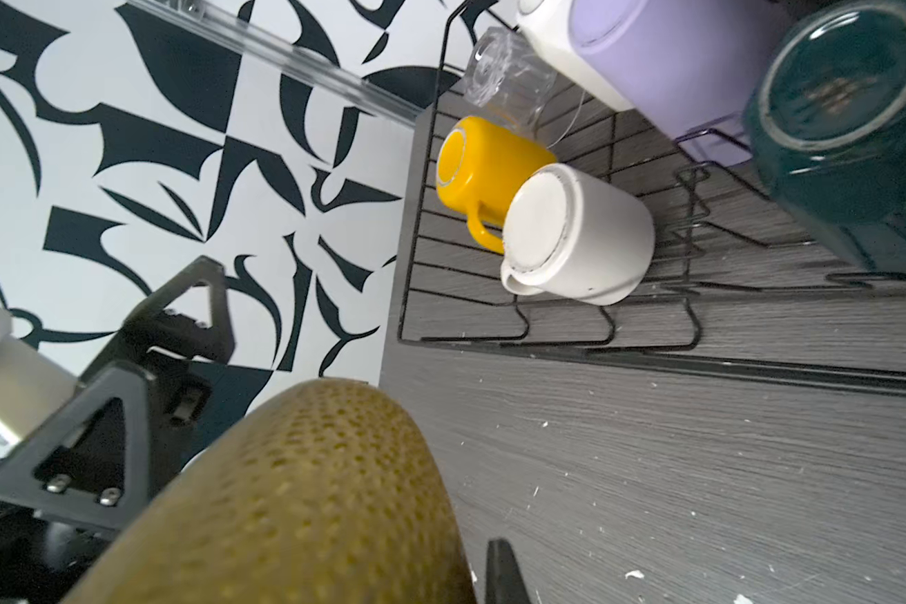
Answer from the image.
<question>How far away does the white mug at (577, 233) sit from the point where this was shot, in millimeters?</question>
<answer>The depth is 295 mm.</answer>
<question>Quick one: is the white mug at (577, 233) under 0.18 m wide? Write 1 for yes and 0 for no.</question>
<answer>1</answer>
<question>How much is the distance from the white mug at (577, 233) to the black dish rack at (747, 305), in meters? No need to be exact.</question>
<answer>About 0.12 m.</answer>
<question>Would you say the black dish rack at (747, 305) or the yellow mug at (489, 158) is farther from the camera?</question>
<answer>Probably the yellow mug.</answer>
